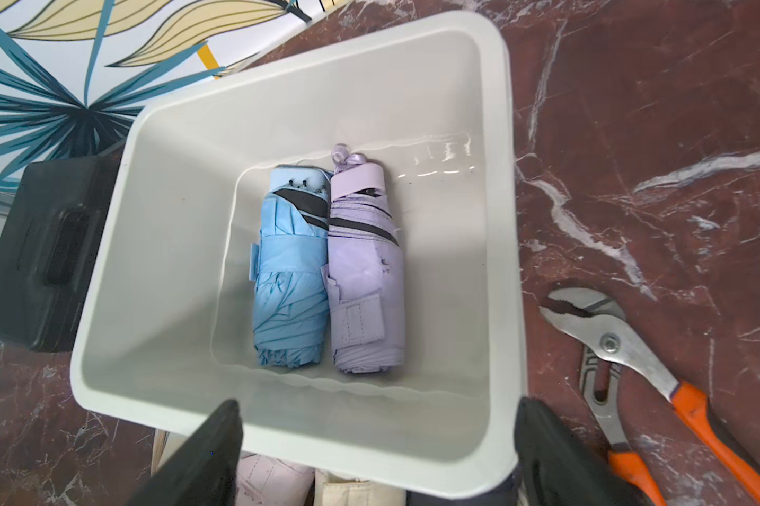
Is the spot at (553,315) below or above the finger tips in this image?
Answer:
Above.
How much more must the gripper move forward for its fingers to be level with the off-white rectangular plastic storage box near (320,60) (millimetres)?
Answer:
181 mm.
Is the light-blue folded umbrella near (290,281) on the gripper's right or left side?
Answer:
Left.
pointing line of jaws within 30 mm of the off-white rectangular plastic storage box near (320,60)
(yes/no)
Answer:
No.
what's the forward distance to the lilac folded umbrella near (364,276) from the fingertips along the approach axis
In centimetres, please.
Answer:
17.0 cm.
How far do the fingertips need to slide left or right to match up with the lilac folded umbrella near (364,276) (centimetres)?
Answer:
Left: 1.4 cm.
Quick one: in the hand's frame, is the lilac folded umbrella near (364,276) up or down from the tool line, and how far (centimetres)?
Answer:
Down: 7.9 cm.
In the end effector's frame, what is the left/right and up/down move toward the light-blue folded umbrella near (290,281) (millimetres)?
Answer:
Left: 78 mm, down: 96 mm.
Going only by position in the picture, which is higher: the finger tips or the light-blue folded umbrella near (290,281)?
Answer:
The light-blue folded umbrella near (290,281).
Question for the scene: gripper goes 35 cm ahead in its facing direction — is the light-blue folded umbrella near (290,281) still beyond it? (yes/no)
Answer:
No.
